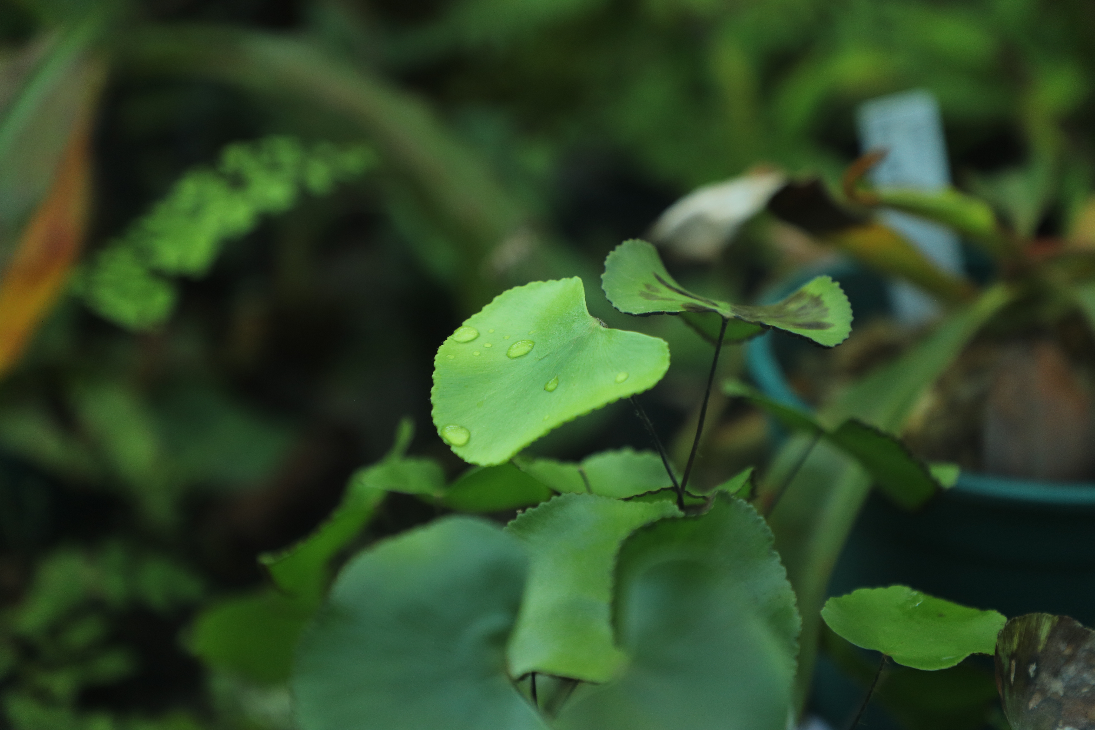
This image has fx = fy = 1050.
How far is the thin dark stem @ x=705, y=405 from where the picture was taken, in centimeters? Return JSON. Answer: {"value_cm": 18.7}
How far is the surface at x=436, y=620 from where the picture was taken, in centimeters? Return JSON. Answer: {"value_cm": 16.7}
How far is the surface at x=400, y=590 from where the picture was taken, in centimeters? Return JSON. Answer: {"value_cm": 17.0}
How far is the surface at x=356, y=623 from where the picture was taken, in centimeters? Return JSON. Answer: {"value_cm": 16.8}
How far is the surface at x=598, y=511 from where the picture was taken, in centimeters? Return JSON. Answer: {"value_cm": 18.2}
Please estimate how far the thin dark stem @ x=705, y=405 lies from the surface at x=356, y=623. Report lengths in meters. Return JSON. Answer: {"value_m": 0.071}
